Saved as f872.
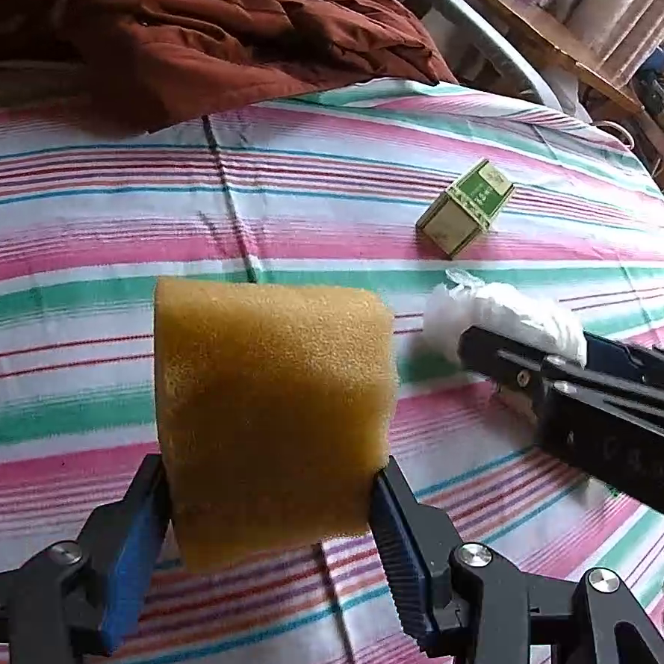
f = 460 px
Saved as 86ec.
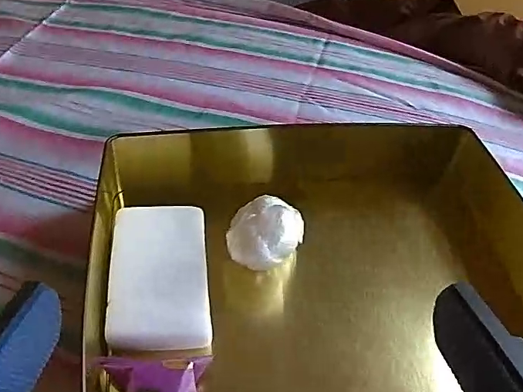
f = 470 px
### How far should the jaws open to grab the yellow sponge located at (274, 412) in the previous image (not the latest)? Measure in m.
0.050 m.

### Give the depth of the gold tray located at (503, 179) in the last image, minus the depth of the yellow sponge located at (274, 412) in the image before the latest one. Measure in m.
0.211 m.

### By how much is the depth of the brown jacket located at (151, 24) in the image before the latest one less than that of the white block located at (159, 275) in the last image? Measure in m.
0.079 m.

